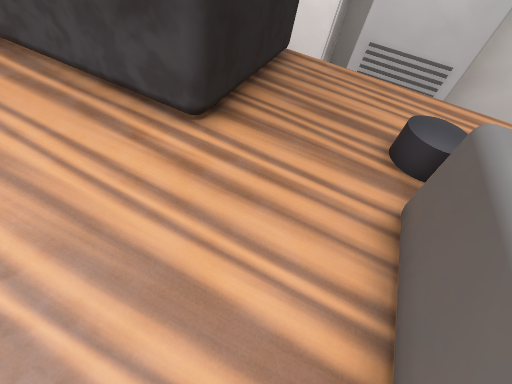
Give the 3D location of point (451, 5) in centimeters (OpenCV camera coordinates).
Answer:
(94.4, -90.0, 127.0)

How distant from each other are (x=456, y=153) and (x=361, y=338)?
7.67 inches

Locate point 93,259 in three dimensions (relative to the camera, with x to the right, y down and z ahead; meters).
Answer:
(-0.145, 0.060, 0.235)

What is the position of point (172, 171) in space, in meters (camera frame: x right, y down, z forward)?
(-0.103, -0.025, 0.324)

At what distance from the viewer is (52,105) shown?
14.67 inches

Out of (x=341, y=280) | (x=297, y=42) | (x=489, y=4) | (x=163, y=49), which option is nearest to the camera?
(x=341, y=280)

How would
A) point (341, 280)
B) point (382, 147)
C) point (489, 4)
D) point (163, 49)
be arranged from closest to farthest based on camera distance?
point (341, 280) → point (163, 49) → point (382, 147) → point (489, 4)

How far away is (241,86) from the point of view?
1.655ft

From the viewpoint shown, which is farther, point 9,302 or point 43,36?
point 43,36

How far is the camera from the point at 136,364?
189mm

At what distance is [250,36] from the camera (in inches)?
16.99

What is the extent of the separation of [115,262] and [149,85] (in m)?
0.267

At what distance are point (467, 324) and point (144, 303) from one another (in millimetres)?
225

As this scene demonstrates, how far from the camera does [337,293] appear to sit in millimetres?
251

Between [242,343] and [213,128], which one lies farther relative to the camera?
[213,128]

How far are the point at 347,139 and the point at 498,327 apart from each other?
343 millimetres

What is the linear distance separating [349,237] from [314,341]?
123 millimetres

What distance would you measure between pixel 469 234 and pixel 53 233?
0.345 metres

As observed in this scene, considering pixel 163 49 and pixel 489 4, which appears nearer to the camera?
pixel 163 49

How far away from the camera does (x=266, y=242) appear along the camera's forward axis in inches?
10.88

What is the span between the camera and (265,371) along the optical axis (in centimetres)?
19.9

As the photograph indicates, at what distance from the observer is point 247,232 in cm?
28.1

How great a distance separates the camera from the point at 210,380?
190 millimetres
